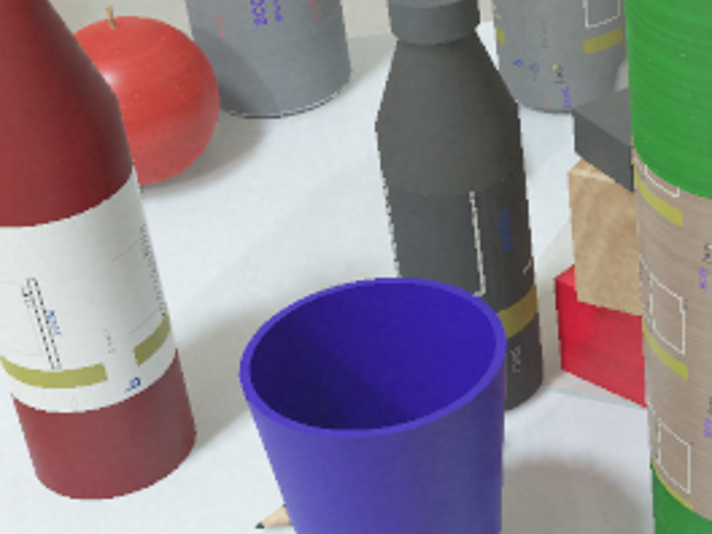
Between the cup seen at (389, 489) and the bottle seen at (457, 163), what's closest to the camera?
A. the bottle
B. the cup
B.
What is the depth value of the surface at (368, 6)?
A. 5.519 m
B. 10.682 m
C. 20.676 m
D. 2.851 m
D.
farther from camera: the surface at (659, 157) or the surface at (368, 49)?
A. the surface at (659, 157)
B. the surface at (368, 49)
B.
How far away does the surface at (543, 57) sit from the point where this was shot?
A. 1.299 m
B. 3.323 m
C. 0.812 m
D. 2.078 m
C.
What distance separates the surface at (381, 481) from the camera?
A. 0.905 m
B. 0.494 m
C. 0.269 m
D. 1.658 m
B.
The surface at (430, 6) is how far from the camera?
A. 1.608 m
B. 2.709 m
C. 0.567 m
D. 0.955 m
C.
